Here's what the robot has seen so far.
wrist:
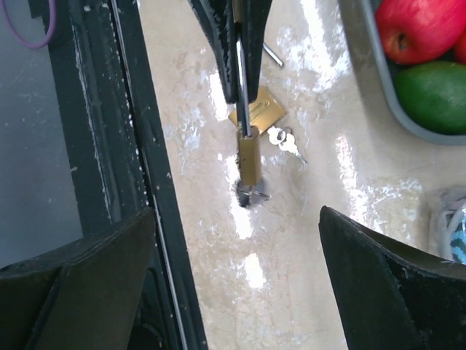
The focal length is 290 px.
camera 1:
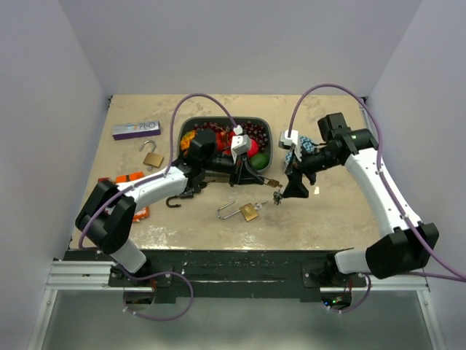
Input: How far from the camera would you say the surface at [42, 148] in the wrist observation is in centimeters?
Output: 42.3
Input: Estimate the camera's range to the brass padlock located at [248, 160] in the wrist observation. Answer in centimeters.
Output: 14.7
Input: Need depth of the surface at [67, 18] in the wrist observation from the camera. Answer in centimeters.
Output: 40.9
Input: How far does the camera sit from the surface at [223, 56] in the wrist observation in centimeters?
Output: 13.3
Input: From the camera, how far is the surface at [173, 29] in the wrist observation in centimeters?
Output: 38.0
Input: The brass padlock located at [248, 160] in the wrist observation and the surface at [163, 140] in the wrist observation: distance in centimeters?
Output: 27.4
